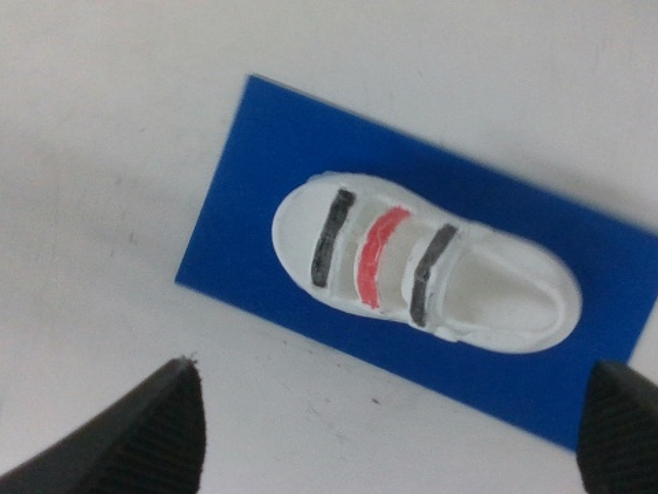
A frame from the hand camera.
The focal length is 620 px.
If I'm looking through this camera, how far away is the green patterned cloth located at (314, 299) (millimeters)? I'd need a view that shows the green patterned cloth, and this one doesn't.
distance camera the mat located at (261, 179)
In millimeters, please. The depth is 267 mm.
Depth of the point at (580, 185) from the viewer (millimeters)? It's about 252 mm away.
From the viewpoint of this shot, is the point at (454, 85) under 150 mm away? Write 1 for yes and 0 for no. 0
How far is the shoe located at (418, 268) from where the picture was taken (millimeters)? 223 mm or so.
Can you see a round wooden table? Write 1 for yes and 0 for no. 0
